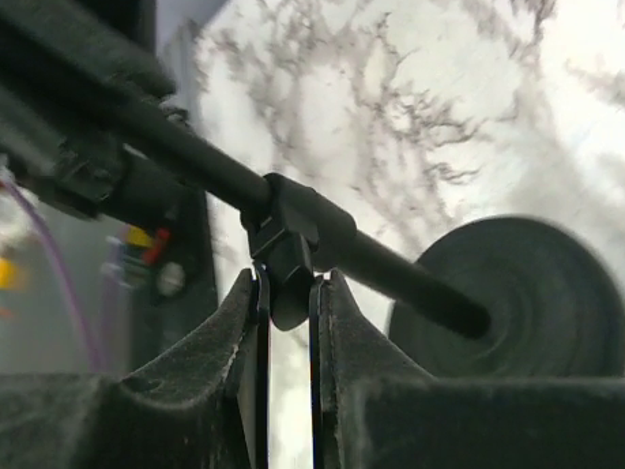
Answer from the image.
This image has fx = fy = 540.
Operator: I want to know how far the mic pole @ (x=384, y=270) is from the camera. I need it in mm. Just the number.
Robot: 179
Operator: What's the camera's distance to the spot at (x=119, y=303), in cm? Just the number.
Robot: 53.5
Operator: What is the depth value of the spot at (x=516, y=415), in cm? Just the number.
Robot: 3.3
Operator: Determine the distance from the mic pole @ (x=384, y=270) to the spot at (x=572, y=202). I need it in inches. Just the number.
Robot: 4.8
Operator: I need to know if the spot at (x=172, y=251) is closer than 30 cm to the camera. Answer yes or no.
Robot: No
